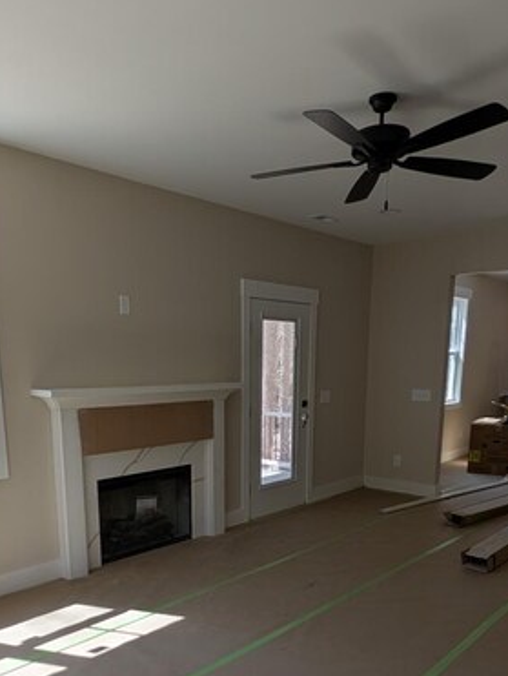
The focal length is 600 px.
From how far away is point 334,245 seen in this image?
6.60 meters

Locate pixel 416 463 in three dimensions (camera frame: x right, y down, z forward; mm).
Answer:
(1815, 1455, 6660)

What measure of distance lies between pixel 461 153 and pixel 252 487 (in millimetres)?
3136

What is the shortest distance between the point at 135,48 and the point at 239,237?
276 centimetres

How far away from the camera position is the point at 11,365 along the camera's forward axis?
385 cm

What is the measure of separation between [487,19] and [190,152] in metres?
1.96

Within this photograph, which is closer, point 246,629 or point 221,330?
point 246,629

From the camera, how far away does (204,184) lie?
482 centimetres

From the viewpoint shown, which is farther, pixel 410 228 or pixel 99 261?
pixel 410 228

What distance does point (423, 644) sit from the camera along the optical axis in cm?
303

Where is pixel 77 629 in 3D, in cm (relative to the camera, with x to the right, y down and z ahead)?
(-103, 168, 317)

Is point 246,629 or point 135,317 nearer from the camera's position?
point 246,629

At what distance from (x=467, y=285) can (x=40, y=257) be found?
251 inches

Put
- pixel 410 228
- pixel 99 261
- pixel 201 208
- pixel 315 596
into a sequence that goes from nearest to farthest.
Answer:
pixel 315 596, pixel 99 261, pixel 201 208, pixel 410 228

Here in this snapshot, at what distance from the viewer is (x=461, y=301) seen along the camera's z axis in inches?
345

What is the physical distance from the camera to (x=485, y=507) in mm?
5618

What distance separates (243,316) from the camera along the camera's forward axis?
217 inches

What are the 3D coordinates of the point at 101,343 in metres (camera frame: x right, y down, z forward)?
(-1.09, 0.09, 4.38)

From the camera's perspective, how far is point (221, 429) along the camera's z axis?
16.7 ft

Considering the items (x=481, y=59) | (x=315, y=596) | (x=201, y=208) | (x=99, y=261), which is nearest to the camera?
(x=481, y=59)

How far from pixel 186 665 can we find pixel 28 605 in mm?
1310

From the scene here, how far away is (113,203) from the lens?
4577mm

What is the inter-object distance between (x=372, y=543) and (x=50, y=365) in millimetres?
2887
